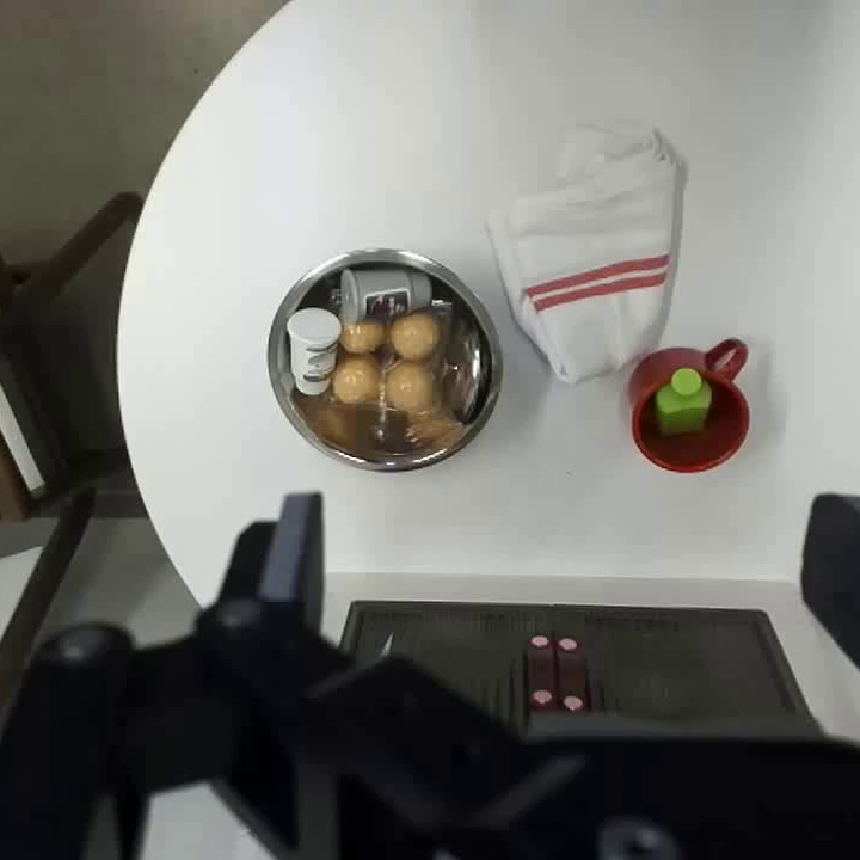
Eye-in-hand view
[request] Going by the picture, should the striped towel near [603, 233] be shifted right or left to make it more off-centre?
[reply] right
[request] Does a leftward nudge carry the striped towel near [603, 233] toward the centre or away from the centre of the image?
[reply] toward the centre
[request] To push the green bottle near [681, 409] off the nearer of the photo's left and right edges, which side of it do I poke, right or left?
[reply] left
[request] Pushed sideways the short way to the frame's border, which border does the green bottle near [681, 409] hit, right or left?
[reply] right
